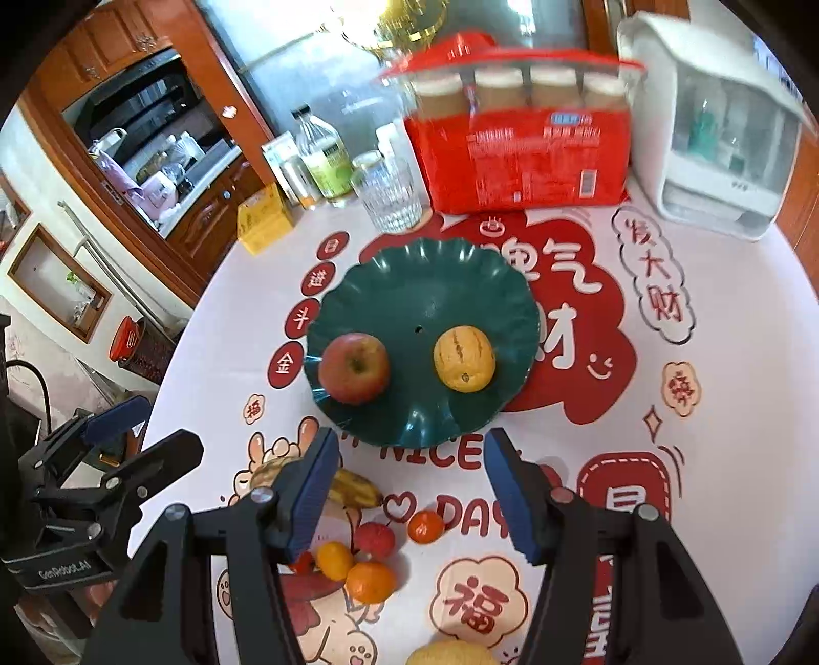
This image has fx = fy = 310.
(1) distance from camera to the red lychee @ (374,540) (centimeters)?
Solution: 21.2
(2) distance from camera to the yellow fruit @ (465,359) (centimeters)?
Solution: 23.9
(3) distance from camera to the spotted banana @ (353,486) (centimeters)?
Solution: 23.9
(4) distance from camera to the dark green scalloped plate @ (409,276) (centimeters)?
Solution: 35.4
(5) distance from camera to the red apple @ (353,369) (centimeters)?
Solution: 26.3
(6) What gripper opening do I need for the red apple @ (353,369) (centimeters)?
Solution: 6.4
